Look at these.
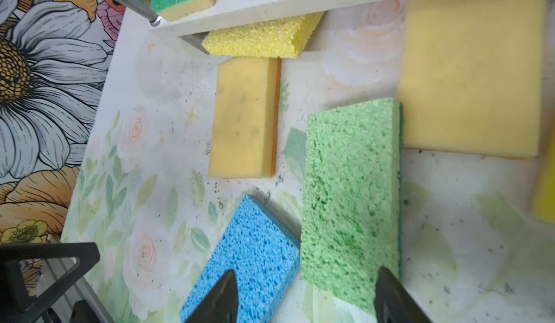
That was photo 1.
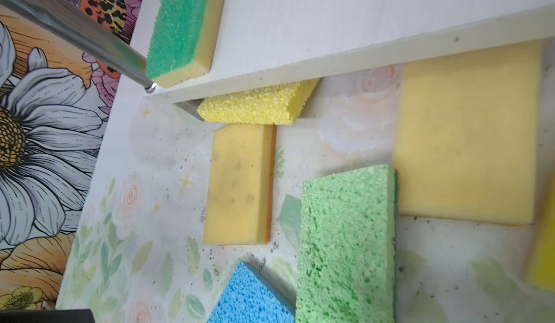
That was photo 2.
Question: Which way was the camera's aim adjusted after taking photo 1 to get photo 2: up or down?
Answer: Up.

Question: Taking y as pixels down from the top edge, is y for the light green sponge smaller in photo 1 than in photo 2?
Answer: Yes.

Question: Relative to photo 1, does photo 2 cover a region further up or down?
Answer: Up.

